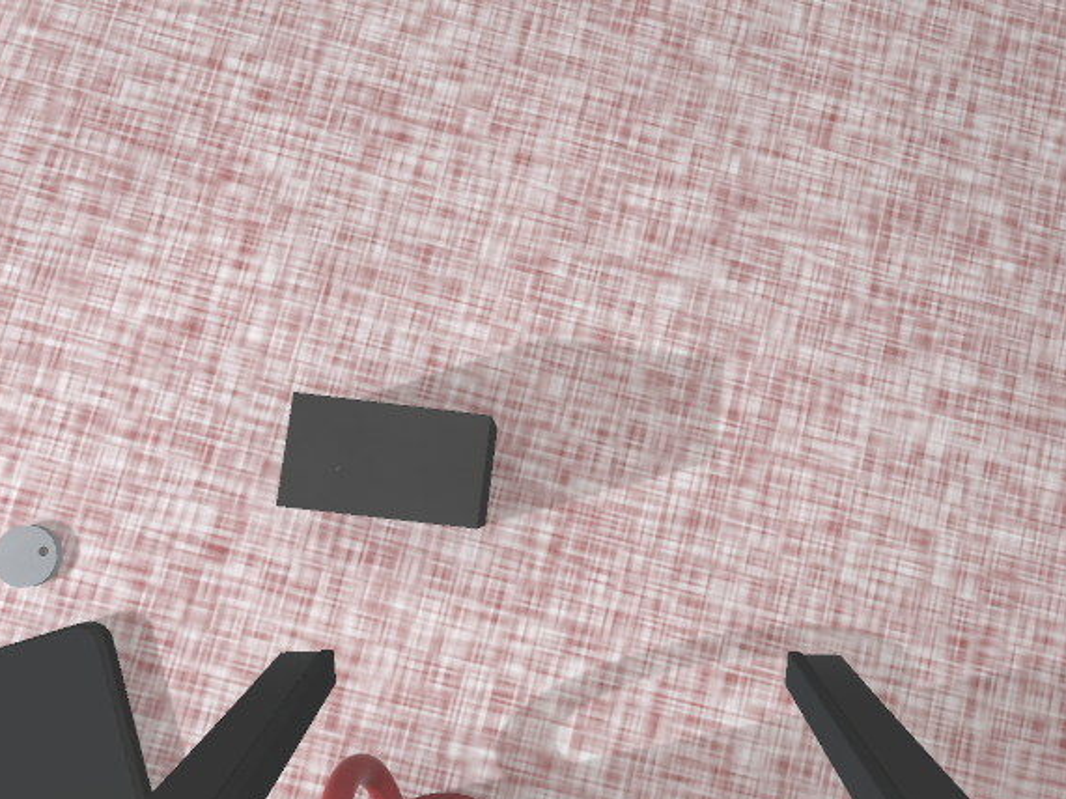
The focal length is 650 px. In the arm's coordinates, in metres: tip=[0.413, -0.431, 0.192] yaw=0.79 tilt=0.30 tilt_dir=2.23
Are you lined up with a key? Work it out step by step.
Key: at (21, 557)
Spot straight below the gripper: (546, 575)
Offset right in the image ≈ -0.213 m
Offset up in the image ≈ 0.007 m
Image right, in the arm's axes = (cos(yaw), sin(yaw)) = (cos(0.79), sin(0.79)) = (0.704, 0.710)
Image up, in the arm's axes = (-sin(yaw), cos(yaw)) = (-0.710, 0.704)
Move = offset right × image right + offset up × image up = -0.213 × (0.704, 0.710) + 0.007 × (-0.710, 0.704) = (-0.155, -0.146) m
Target = tip + move = (0.413, -0.431) + (-0.155, -0.146) = (0.258, -0.577) m
Distance to move = √((-0.155)² + (-0.146)²) = 0.213 m
Lined up (within 0.02 m)? 0.213 ≥ 0.02, so no
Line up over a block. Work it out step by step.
Block: at (387, 462)
Spot straight below the gripper: (546, 575)
Offset right in the image ≈ -0.058 m
Offset up in the image ≈ 0.045 m
Image right, in the arm's axes = (cos(yaw), sin(yaw)) = (cos(0.79), sin(0.79)) = (0.704, 0.710)
Image up, in the arm's axes = (-sin(yaw), cos(yaw)) = (-0.710, 0.704)
Move = offset right × image right + offset up × image up = -0.058 × (0.704, 0.710) + 0.045 × (-0.710, 0.704) = (-0.073, -0.010) m
Target = tip + move = (0.413, -0.431) + (-0.073, -0.010) = (0.340, -0.441) m
Distance to move = √((-0.073)² + (-0.010)²) = 0.074 m
Lined up before moving (within 0.02 m)? 0.074 ≥ 0.02, so no
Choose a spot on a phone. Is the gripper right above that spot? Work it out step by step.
Phone: at (45, 760)
Spot straight below the gripper: (546, 575)
Offset right in the image ≈ -0.193 m
Offset up in the image ≈ -0.071 m
Image right, in the arm's axes = (cos(yaw), sin(yaw)) = (cos(0.79), sin(0.79)) = (0.704, 0.710)
Image up, in the arm's axes = (-sin(yaw), cos(yaw)) = (-0.710, 0.704)
Move = offset right × image right + offset up × image up = -0.193 × (0.704, 0.710) + (-0.071) × (-0.710, 0.704) = (-0.085, -0.187) m
Target = tip + move = (0.413, -0.431) + (-0.085, -0.187) = (0.328, -0.618) m
Distance to move = √((-0.085)² + (-0.187)²) = 0.205 m
Lined up (within 0.02 m)? 0.205 ≥ 0.02, so no
